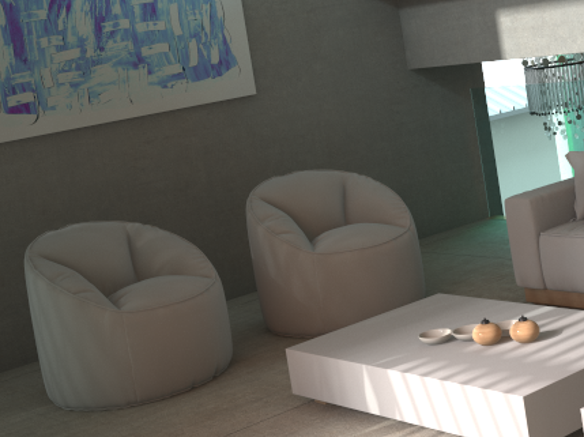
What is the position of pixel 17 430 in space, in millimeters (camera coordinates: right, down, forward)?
(-1227, 944, 5744)

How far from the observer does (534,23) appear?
24.1 ft

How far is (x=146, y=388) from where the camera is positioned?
18.8 feet

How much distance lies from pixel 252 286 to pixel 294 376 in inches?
98.4

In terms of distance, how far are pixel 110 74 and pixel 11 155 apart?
744mm

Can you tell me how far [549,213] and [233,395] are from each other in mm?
1834

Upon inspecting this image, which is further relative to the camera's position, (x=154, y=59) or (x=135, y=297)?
(x=154, y=59)

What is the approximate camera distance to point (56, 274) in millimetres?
5866

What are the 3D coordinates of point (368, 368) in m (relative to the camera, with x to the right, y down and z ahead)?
(0.31, 0.59, 4.84)

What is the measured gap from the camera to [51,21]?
6908mm

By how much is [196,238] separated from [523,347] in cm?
323

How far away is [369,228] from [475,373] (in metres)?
2.10

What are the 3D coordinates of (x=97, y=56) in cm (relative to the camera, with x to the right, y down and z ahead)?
(-112, -94, 708)

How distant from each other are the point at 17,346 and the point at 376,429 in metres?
2.78

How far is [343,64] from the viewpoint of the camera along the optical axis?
26.6 ft

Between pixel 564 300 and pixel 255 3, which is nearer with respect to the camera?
pixel 564 300

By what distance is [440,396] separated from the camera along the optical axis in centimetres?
450

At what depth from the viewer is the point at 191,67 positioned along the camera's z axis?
7425mm

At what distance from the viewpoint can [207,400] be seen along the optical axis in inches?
223

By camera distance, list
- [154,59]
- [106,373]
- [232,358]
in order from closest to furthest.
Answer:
[106,373], [232,358], [154,59]

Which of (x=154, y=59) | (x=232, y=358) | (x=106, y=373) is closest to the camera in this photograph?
(x=106, y=373)

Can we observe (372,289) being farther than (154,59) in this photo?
No

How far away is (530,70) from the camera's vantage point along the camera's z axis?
343 inches
